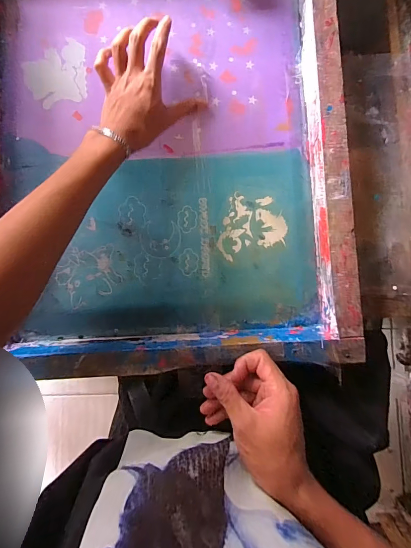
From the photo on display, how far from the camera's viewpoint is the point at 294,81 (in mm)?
372

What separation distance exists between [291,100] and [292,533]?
0.428 meters

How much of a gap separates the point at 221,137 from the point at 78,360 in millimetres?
317

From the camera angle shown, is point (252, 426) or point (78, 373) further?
point (78, 373)

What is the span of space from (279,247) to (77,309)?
0.884 ft

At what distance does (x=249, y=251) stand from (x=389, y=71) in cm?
29.6

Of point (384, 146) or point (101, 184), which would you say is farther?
point (384, 146)

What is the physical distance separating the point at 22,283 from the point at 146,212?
165mm

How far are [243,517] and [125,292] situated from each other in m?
0.242

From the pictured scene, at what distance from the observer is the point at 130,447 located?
36.7cm

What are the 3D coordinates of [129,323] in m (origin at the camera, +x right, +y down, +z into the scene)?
(-0.098, 0.056, 0.433)

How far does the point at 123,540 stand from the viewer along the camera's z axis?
242 mm

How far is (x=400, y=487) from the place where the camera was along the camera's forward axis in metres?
1.116

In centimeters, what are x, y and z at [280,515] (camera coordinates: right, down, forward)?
(6.1, 19.4, 32.5)

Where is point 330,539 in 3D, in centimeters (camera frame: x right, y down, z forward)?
(10.4, 21.5, 33.4)

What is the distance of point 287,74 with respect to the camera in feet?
1.218

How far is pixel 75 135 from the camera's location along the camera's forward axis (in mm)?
376

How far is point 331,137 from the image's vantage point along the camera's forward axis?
1.152ft

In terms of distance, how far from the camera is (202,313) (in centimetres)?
42.8

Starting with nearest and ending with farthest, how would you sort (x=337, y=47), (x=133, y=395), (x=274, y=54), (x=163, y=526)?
(x=163, y=526) < (x=337, y=47) < (x=274, y=54) < (x=133, y=395)

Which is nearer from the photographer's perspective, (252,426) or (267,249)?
(252,426)

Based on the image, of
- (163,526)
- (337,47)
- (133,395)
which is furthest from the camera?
(133,395)

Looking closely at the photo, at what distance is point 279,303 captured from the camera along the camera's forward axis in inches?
16.77
